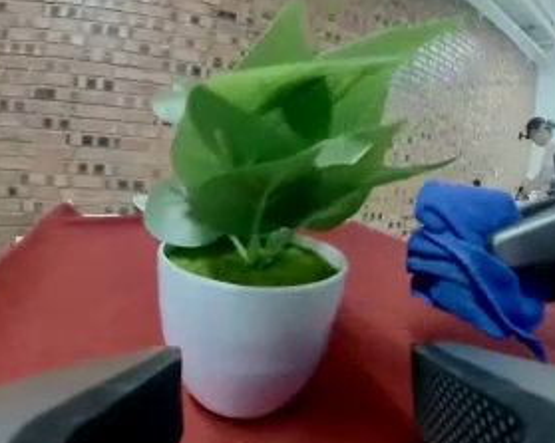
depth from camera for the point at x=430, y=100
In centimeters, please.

221.4 cm.

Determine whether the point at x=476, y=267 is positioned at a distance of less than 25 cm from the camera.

Yes.

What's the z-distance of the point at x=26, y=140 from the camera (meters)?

1.184 m.

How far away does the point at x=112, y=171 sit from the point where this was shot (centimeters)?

138.9 cm.

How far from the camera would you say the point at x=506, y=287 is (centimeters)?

17.5 cm.

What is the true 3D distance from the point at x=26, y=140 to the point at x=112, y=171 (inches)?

17.5 in.

